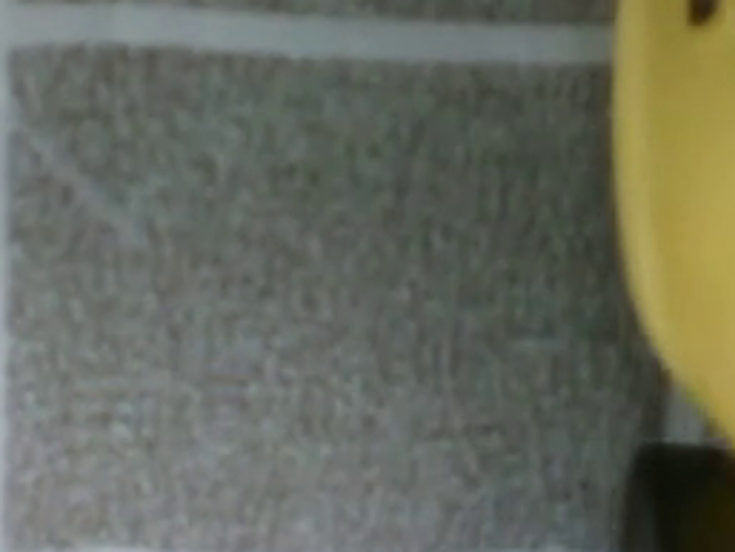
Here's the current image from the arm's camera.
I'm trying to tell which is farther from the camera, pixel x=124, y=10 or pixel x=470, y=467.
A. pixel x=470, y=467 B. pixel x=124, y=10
A
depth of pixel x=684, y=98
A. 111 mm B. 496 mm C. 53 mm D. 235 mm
A
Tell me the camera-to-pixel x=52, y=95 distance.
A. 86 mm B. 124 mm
B
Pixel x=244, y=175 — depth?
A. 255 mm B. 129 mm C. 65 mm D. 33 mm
B
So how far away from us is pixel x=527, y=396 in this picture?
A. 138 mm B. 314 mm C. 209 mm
A
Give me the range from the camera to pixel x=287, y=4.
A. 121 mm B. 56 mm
A
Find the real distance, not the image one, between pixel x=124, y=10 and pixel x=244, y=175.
16 mm
